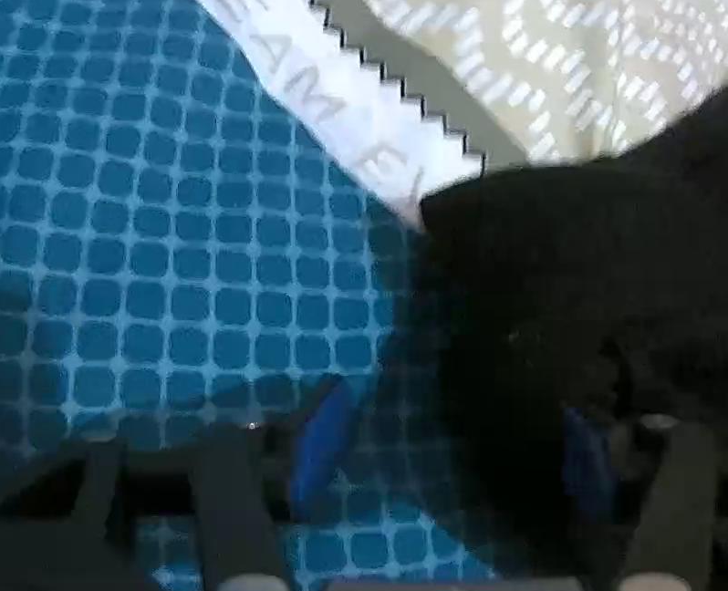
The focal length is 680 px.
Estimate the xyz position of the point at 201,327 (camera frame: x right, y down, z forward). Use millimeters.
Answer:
(-42, 9, 173)

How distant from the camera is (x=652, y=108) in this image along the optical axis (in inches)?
10.61

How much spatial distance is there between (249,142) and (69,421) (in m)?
0.10

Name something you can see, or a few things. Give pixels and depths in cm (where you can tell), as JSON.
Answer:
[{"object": "black pants", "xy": [711, 263]}, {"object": "patchwork bedspread", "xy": [72, 117], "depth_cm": 17.4}]

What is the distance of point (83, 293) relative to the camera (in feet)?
0.54

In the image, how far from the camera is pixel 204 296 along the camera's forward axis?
17.6 centimetres

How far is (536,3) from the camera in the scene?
0.26m

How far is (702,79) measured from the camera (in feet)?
0.96

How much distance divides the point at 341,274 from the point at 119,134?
0.07m

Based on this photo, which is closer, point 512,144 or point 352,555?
point 352,555

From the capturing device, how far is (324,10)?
222 mm

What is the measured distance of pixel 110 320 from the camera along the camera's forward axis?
164mm

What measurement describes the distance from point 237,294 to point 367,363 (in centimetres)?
4.1

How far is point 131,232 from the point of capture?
173 millimetres

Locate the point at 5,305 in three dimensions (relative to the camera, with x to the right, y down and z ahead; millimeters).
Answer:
(-90, 4, 155)

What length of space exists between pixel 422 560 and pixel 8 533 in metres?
0.13

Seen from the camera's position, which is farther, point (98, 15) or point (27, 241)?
point (98, 15)

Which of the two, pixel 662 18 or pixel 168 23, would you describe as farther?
pixel 662 18
